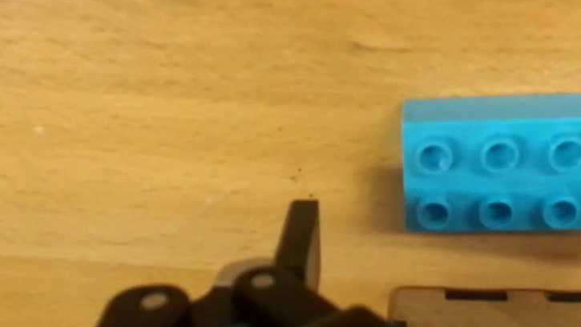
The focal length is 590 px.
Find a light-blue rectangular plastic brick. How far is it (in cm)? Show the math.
Location: (532, 178)
Opposite edges: (533, 94), (537, 231)
Size in pixels = √((537 - 533)² + (231 - 94)²) = 137 px
Real size ≈ 3.7 cm
Distance = focal length × real size / size in pixels = 590 × 3.7 / 137 = 15.9 cm
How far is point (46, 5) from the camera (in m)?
0.162
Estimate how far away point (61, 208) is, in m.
0.193
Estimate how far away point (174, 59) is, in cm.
16.6
